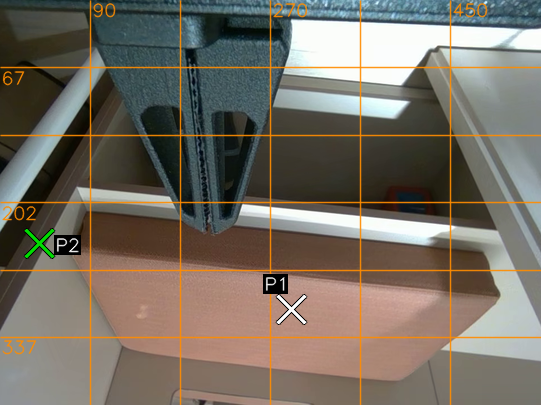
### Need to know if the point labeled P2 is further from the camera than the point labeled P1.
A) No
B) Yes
A) No

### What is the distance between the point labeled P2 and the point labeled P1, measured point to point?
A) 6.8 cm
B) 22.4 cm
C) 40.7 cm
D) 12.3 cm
C) 40.7 cm

